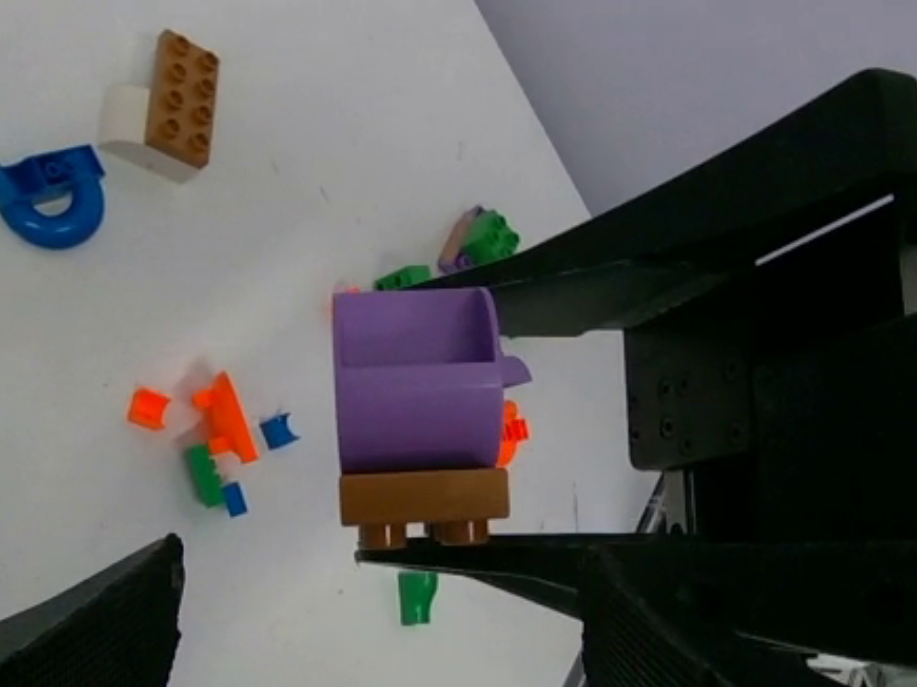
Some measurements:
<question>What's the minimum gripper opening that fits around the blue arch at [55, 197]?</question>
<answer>47 mm</answer>
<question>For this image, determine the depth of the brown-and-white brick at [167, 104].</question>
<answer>405 mm</answer>
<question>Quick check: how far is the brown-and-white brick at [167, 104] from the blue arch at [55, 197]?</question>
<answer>74 mm</answer>
